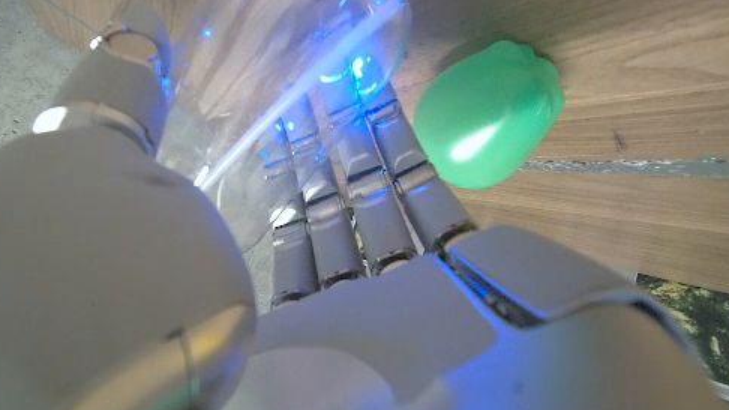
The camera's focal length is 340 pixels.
> depth from camera for the surface at <477, 122>
Answer in a sentence.
Measured from the camera, the surface at <477, 122> is 18.3 cm away.
> Need depth of the surface at <665, 65> from the camera. Answer in a sentence.
From where the picture was taken, the surface at <665, 65> is about 17.0 cm away.
> What depth would a depth sensor at the camera report for the surface at <644, 149>? Answer in a sentence.
Seen from the camera, the surface at <644, 149> lies at a depth of 23.2 cm.
> Is it the surface at <524, 120> or the surface at <488, 194> that's farther from the camera? Answer in a sentence.
Checking the surface at <524, 120> against the surface at <488, 194>, the farther from the camera turns out to be the surface at <488, 194>.
> How far would I have to move to get from the surface at <665, 65> to the surface at <530, 104> in a straight line? Answer in a sentence.
The 3D distance between the surface at <665, 65> and the surface at <530, 104> comes to 6.0 cm.
> Range to the surface at <488, 69>? Answer in a sentence.
The range from the camera to the surface at <488, 69> is 17.9 cm.
